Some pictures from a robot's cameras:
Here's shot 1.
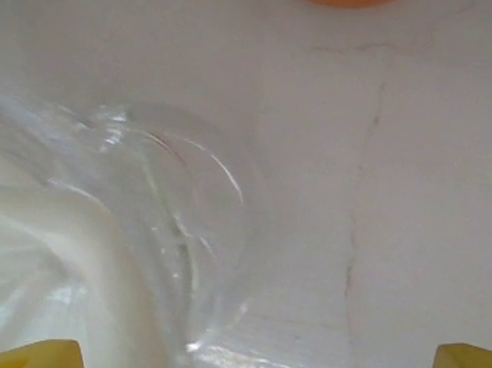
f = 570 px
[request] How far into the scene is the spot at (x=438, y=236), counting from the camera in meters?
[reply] 0.266 m
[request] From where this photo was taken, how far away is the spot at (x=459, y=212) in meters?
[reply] 0.264 m
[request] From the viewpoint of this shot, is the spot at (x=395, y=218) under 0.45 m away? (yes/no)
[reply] Yes
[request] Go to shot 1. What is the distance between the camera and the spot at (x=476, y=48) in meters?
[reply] 0.257 m
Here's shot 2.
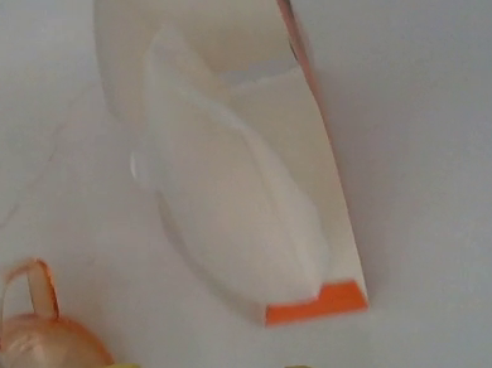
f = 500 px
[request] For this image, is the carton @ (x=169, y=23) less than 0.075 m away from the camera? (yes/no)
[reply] No
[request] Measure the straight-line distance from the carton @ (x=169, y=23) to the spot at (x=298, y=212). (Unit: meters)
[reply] 0.081 m
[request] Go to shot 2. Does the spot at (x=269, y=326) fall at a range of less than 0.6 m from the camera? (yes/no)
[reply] Yes
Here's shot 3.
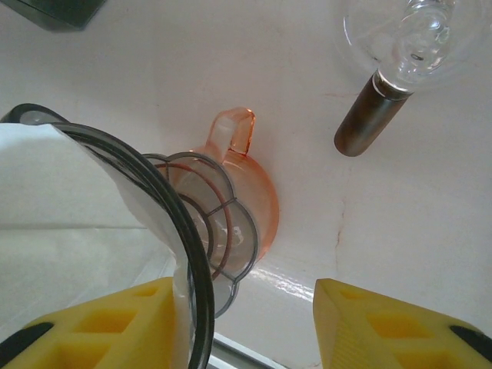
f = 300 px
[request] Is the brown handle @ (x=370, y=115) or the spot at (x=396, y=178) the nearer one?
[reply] The brown handle @ (x=370, y=115)
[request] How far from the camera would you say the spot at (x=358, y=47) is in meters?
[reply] 0.221 m
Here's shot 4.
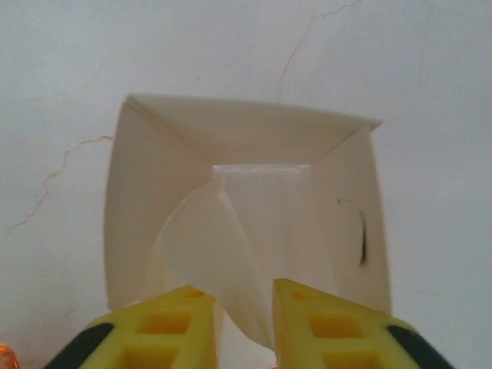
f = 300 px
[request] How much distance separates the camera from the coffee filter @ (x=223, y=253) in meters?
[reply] 0.185 m
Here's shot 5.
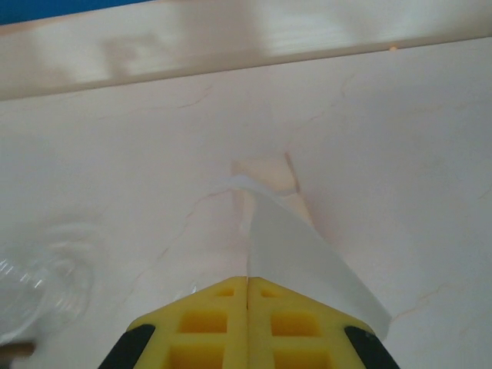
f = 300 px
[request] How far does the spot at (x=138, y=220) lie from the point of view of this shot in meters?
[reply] 0.424 m
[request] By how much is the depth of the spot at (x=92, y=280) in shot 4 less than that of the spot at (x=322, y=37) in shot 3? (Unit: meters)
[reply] 0.044 m
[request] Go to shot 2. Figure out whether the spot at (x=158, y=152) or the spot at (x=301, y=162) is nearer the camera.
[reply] The spot at (x=158, y=152)
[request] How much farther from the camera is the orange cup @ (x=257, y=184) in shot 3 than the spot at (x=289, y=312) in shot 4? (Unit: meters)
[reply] 0.172 m
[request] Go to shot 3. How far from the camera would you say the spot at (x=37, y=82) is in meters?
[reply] 0.290 m
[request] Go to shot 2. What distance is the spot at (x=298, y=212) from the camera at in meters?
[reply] 0.183 m
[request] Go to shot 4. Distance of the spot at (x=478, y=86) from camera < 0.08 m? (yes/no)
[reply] No
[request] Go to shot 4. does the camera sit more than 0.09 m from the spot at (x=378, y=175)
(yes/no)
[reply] Yes
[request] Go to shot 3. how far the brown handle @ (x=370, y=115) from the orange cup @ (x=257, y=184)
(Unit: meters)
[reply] 0.108 m
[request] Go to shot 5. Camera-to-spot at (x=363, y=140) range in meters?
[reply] 0.428 m
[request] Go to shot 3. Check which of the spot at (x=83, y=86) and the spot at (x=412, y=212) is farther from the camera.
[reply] The spot at (x=83, y=86)
